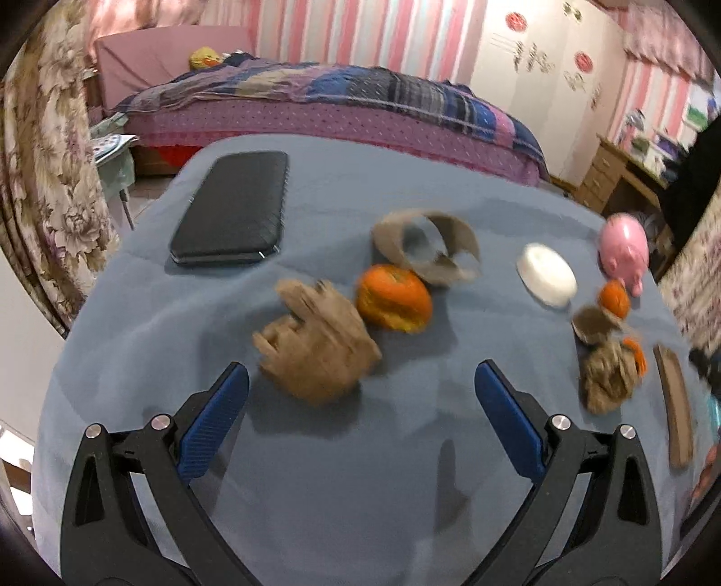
> Distance of the surface at (574,164) from camera < 200 inches? Return a boolean.
True
> Distance of the surface at (573,139) from camera < 36 inches? Return a boolean.
False
> Distance of the surface at (392,52) from camera < 50 inches? Return a boolean.
False
> Distance of the surface at (249,359) from camera < 3 inches? Return a boolean.
False
> Distance of the surface at (345,148) from camera < 19 inches? Return a boolean.
True
> Distance of the surface at (140,205) from camera < 22 inches? Return a boolean.
False
